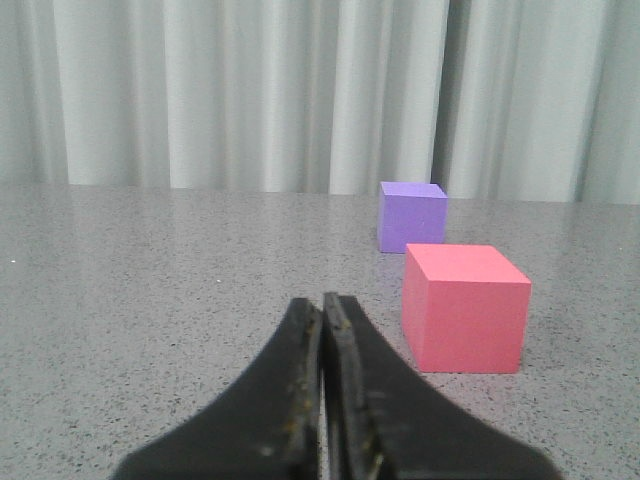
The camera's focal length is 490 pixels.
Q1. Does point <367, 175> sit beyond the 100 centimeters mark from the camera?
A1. No.

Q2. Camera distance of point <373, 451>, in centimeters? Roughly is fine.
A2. ~6 centimeters.

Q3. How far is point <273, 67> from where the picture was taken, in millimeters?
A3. ~667 millimeters.

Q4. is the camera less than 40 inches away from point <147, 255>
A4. Yes.

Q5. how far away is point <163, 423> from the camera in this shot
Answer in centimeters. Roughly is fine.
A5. ~25 centimeters.

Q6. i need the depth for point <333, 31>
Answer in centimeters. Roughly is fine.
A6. ~68 centimeters.

